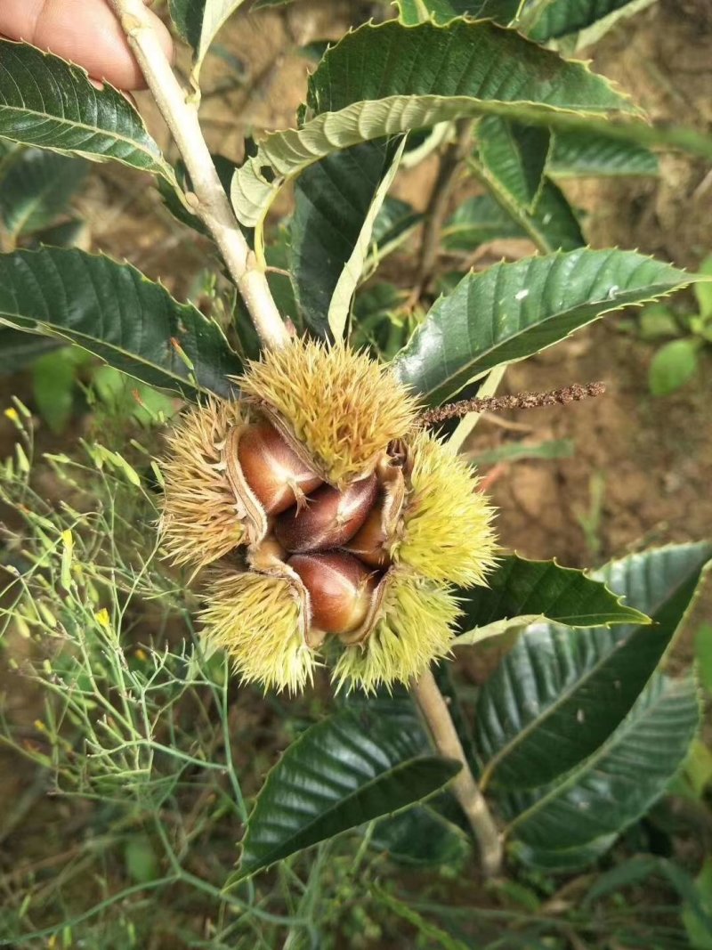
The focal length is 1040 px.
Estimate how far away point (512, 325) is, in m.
0.297
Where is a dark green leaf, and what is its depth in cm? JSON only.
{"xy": [421, 94], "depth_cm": 25.1}
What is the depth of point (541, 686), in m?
0.396
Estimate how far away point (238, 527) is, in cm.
27.1
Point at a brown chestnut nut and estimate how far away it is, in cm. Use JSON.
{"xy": [327, 516], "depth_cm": 27.2}
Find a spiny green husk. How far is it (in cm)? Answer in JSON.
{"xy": [332, 405], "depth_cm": 26.0}
